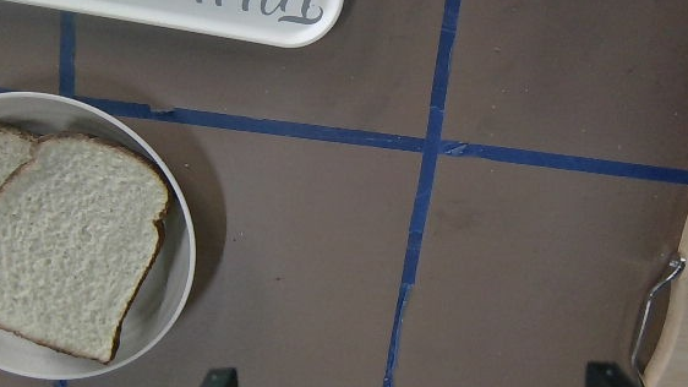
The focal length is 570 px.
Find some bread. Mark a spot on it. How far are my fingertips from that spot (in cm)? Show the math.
Where the fingertips would meet: pixel (407, 377), depth ≈ 16.0 cm
Bread: pixel (67, 239), depth ≈ 35.9 cm
Forward = object depth − fingertip depth = 35.9 − 16.0 = 19.9 cm
Right of the fingertips ≈ -20.0 cm
Down from the fingertips ≈ -1.6 cm
Straight-line distance = √(forward² + right² + down²) = √(19.9² + (-20.0)² + (-1.6)²) = 28.3 cm
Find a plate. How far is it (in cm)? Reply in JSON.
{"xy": [38, 112], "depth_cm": 36.5}
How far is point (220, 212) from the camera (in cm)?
39.6
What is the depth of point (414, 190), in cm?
39.3
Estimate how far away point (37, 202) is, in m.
0.355
